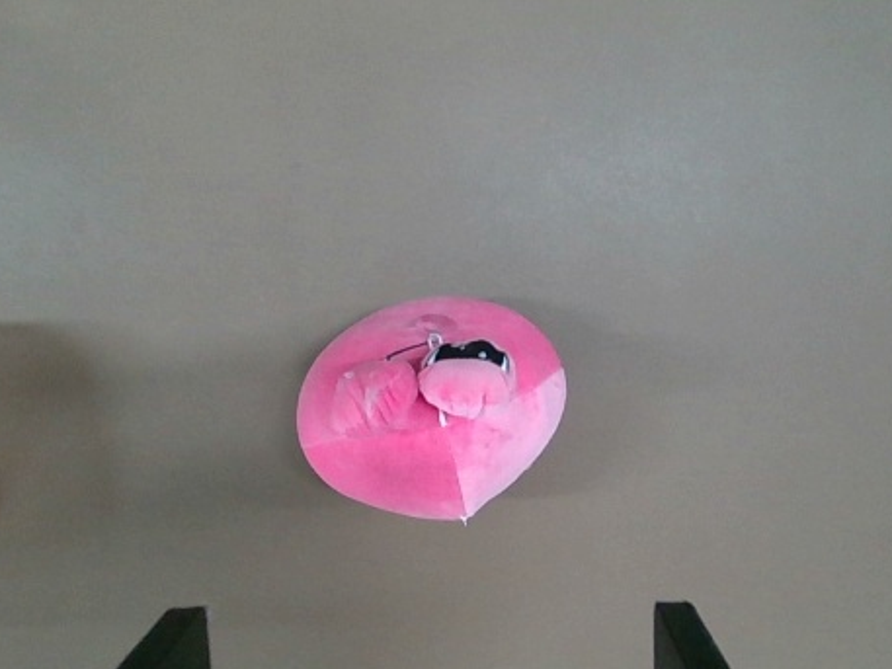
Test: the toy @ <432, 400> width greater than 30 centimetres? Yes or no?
no

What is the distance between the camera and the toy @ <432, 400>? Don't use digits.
forty-four centimetres

